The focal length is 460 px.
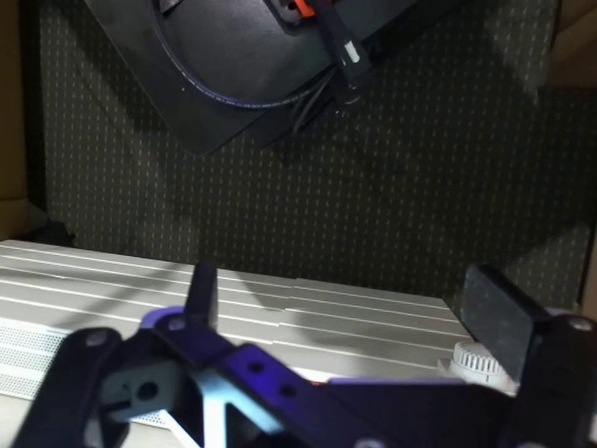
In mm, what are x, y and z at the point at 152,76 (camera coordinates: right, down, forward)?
(-138, -140, 423)

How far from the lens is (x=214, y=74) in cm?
41.1

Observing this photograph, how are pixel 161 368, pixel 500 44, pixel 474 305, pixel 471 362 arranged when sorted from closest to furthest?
pixel 161 368 → pixel 474 305 → pixel 471 362 → pixel 500 44

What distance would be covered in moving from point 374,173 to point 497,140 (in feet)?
0.945

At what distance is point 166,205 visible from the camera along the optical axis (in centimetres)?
121.0

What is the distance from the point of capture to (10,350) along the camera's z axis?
0.623 meters

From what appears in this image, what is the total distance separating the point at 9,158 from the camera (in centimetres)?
105.0

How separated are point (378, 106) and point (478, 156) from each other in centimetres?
26.4

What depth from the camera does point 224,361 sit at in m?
0.091

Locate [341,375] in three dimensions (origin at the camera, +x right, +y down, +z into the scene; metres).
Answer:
(0.051, 0.184, 0.558)

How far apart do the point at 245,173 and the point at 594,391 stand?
1.117 meters

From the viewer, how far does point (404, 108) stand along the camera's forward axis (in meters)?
1.126

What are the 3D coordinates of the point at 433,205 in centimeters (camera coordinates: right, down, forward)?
(32.9, -4.6, 115.2)

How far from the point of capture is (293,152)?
116.0cm

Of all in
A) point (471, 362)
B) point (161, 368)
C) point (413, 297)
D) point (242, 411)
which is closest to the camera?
point (242, 411)

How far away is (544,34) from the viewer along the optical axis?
1.076 m

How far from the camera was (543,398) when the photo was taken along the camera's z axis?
85 millimetres

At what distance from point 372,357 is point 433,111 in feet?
2.305

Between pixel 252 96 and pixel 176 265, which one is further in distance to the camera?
pixel 176 265

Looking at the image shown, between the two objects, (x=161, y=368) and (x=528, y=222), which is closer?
(x=161, y=368)

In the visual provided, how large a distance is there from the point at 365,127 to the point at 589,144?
49.2 centimetres

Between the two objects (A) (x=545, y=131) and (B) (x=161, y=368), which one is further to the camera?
(A) (x=545, y=131)

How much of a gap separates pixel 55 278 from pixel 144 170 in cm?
45.4
